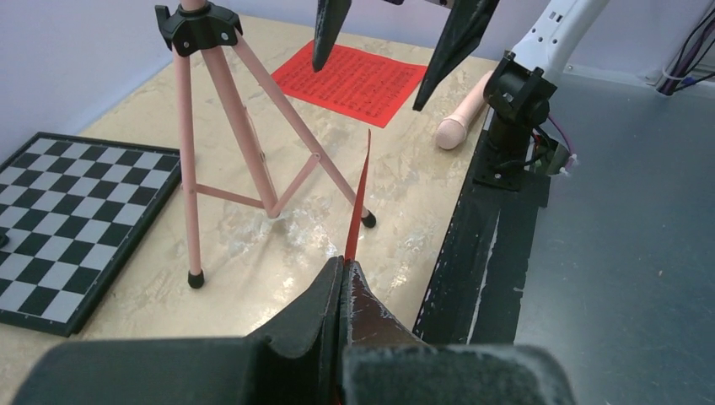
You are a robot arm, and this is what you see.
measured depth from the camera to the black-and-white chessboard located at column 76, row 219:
530mm.
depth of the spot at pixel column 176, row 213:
557mm.
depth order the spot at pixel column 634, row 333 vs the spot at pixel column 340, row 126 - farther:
The spot at pixel column 340, row 126.
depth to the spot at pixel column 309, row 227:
532mm.
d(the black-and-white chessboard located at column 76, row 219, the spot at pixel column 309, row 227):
346mm.
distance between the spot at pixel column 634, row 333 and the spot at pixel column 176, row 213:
634mm.
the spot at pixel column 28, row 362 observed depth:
428mm.
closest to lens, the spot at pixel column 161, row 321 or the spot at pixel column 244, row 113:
The spot at pixel column 244, row 113.
